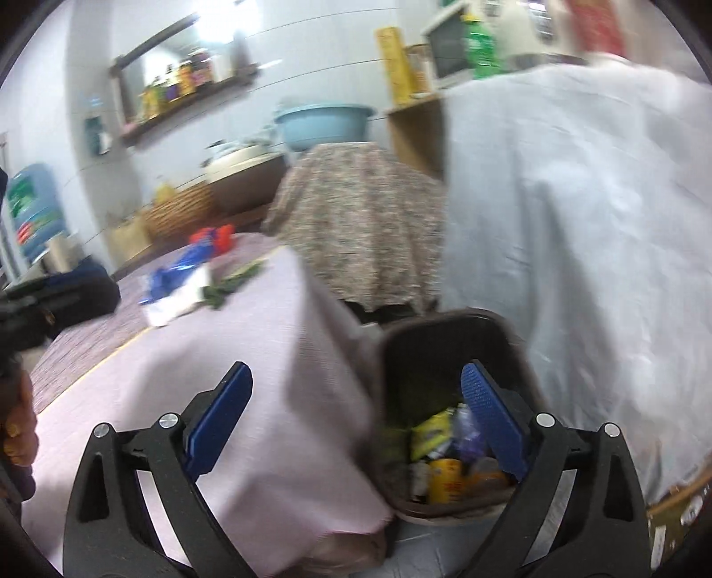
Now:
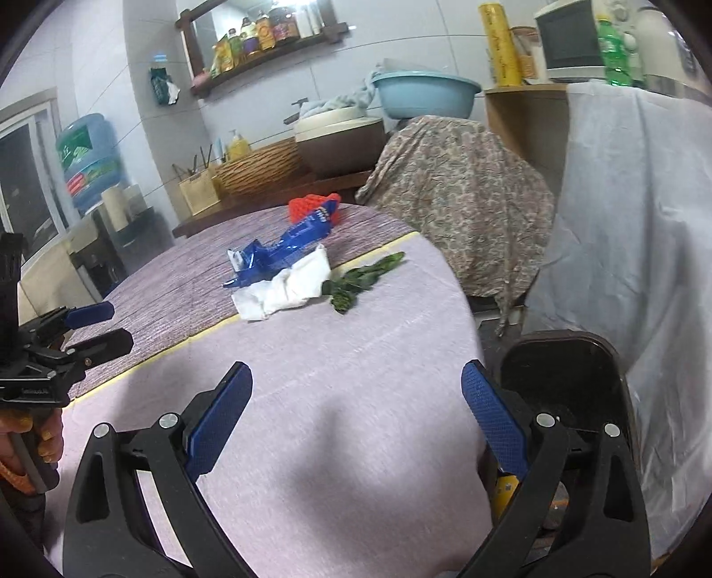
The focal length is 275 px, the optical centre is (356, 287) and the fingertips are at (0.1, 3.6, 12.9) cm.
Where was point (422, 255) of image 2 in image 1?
[282, 260]
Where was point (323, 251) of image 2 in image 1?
[207, 267]
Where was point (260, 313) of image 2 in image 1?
[165, 320]
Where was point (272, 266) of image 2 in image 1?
[173, 284]
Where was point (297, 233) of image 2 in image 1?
[190, 255]
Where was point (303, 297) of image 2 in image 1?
[191, 303]
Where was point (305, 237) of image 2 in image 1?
[197, 258]
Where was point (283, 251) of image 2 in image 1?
[181, 271]
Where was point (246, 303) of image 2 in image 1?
[154, 313]
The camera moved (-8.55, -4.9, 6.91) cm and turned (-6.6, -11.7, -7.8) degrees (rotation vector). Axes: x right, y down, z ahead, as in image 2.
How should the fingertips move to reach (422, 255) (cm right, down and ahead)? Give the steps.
Same point in image 1: (282, 260)
Lens distortion: small
With the camera's turn undone = (282, 260) rotated by (6.6, 11.7, 7.8) degrees = (345, 223)
Shift in x = 345 - 422 = -77 px
Pixels from centre = 345 - 356 = -11 px
Depth = (focal length × move right - pixels from centre × move ahead) / shift = (275 × (-8.55) - (-11) × 6.91) / (-77) = (-2351.25 - (-76.01)) / (-77) = -2275.24 / (-77) = 29.5 cm
Right of the camera ≈ 7.3 cm
Down from the camera ≈ -3.6 cm
From the fingertips = (right, down, depth) - fingertips = (7.3, -3.6, 29.5) - (0.1, 3.6, 12.9) = (7.2, -7.2, 16.6) cm
If I closed now, would that point be between the fingertips? no
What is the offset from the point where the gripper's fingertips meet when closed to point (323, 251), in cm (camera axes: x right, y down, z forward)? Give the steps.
Same point in image 1: (207, 267)
Lens distortion: too large to triangulate
Depth by eye ≈ 27.1 cm
Right of the camera = (x - centre x) × depth / focal length = (323 - 356) × 27.1 / 275 = -3.3 cm
Down from the camera = (y - centre y) × depth / focal length = (251 - 287) × 27.1 / 275 = -3.5 cm
From the fingertips = (right, down, depth) - fingertips = (-3.3, -3.5, 27.1) - (0.1, 3.6, 12.9) = (-3.4, -7.1, 14.2) cm
If I closed now, would that point be between the fingertips? no
